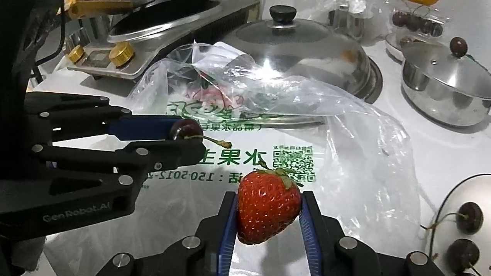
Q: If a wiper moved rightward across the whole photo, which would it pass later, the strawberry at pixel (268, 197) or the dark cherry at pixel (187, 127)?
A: the strawberry
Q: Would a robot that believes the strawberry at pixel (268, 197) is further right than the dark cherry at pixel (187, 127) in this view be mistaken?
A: no
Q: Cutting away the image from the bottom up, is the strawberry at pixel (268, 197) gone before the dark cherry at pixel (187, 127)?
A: yes
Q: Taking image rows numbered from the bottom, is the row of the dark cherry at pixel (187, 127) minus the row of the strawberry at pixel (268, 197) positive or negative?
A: positive
